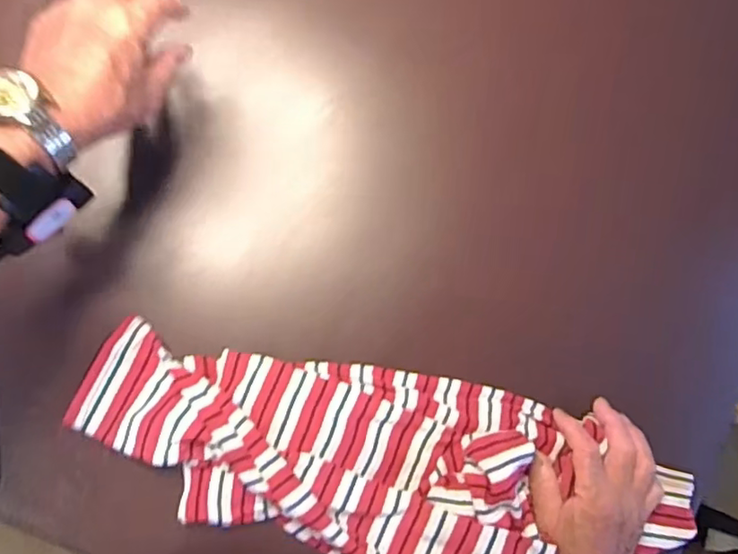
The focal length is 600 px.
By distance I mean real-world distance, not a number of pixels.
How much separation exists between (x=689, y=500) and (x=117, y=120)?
0.596 metres

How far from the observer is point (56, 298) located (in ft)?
1.757

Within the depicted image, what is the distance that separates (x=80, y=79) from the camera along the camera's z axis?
1.278ft

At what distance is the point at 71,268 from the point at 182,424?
0.582 feet

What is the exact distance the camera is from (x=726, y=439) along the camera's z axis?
848 millimetres

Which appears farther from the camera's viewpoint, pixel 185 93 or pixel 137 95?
pixel 185 93

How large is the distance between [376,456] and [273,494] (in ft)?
0.313

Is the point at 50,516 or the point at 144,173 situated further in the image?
the point at 144,173

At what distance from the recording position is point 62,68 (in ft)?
1.268

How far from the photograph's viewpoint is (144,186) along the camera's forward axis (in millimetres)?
570

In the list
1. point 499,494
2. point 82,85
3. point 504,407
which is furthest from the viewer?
point 504,407

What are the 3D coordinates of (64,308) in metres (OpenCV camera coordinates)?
(-0.275, 0.029, 0.540)

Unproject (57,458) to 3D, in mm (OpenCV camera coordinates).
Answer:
(-268, 157, 514)

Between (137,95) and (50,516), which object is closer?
(137,95)

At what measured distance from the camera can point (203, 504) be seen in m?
0.514

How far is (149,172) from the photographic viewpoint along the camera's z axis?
1.864 feet

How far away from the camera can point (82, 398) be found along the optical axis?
522mm

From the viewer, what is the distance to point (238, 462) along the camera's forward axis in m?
0.503

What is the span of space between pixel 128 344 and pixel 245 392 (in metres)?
0.113

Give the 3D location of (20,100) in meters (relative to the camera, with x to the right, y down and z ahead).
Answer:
(-0.215, -0.108, 0.371)

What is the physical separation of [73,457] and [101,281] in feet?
0.516

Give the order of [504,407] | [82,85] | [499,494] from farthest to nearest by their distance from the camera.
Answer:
1. [504,407]
2. [499,494]
3. [82,85]

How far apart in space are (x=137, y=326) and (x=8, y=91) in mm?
223
